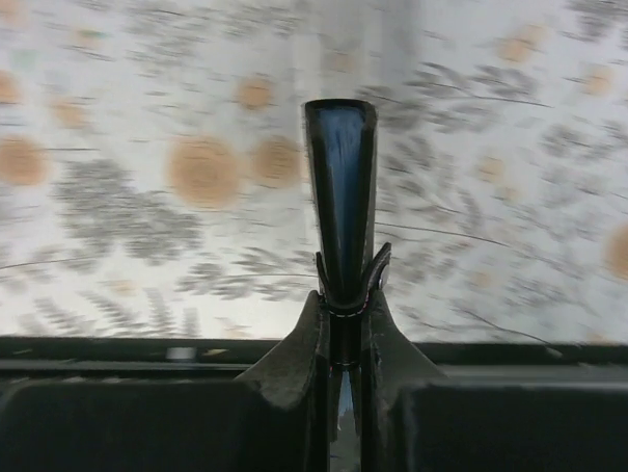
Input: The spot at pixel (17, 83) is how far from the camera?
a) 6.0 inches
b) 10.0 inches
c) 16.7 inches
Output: b)
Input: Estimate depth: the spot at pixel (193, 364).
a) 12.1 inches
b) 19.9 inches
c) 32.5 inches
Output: a)
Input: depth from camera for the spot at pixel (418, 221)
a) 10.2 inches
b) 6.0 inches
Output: a)
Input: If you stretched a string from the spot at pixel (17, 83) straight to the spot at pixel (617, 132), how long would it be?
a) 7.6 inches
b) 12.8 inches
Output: b)
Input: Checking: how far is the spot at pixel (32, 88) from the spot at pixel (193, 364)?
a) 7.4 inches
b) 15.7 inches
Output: a)
